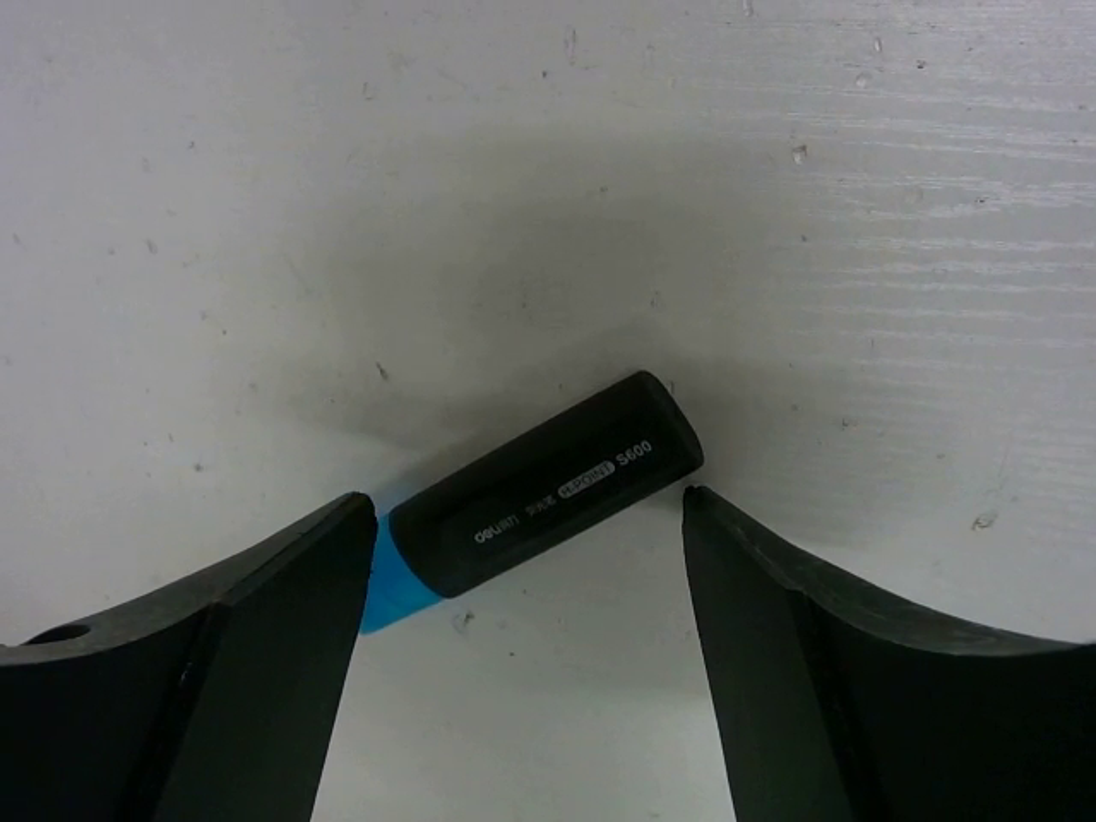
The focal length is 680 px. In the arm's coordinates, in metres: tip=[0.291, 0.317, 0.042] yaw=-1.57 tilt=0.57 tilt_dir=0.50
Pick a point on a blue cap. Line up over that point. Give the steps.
Blue cap: at (394, 593)
Spot straight below the gripper: (527, 503)
Offset right in the image ≈ -0.034 m
Offset up in the image ≈ -0.029 m
Image right, in the arm's axes = (cos(yaw), sin(yaw)) = (cos(-1.57), sin(-1.57)) = (0.001, -1.000)
Image up, in the arm's axes = (-sin(yaw), cos(yaw)) = (1.000, 0.001)
Move = offset right · image right + offset up · image up = -0.034 · (0.001, -1.000) + (-0.029) · (1.000, 0.001) = (-0.029, 0.034) m
Goal = tip + move = (0.291, 0.317) + (-0.029, 0.034) = (0.262, 0.351) m
Distance to move = √((-0.029)² + 0.034²) = 0.045 m
Already lined up (within 0.02 m)? 0.045 ≥ 0.02, so no
